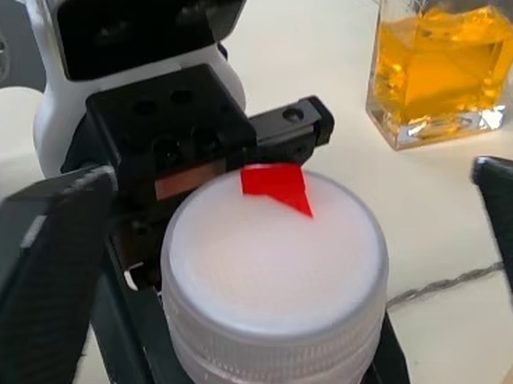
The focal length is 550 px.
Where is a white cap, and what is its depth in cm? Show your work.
Location: (275, 291)
Opposite edges: (162, 294), (385, 294)
Span in pixels = 385 - 162 = 223 px
Actual span: about 4.0 cm
Distance from the camera = focal length * actual span / span in pixels = 550 * 4.0 / 223 = 9.9 cm
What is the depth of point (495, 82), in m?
0.376
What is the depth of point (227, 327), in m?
0.090
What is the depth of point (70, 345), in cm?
7.9
